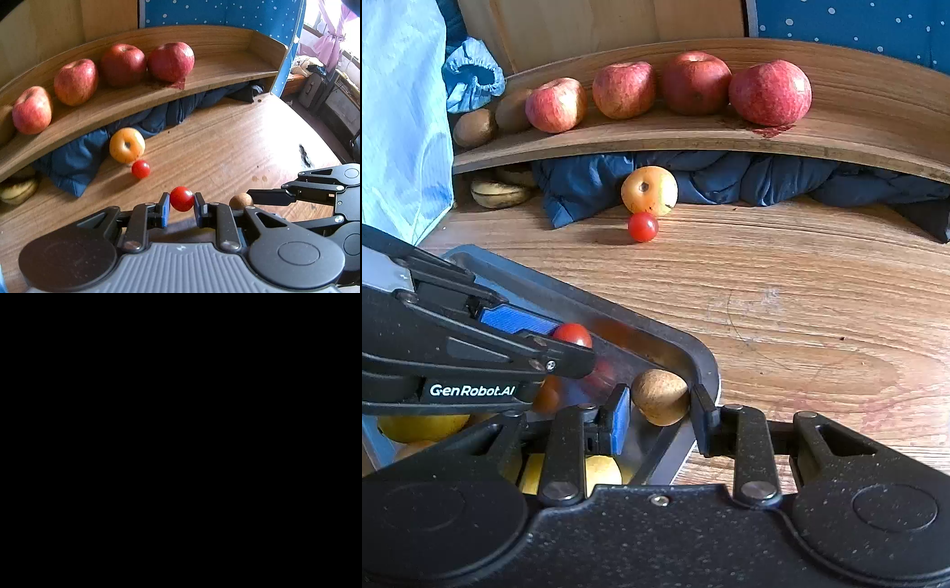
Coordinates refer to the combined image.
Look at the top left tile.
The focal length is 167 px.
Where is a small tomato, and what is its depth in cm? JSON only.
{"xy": [140, 169], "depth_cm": 20.0}
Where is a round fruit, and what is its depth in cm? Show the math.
Position in the image: (127, 145)
Edges: (111, 156), (141, 135)
Size in pixels = sqrt((141 - 111)^2 + (156 - 135)^2) = 37 px
True size ≈ 4.7 cm
Distance = focal length * true size / size in pixels = 167 * 4.7 / 37 = 21.2 cm
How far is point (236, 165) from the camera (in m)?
0.234
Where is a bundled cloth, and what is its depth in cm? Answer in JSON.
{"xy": [74, 155], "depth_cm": 18.1}
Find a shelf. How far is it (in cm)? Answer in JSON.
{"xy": [225, 74], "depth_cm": 25.7}
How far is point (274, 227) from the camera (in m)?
0.069
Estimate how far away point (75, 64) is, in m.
0.159
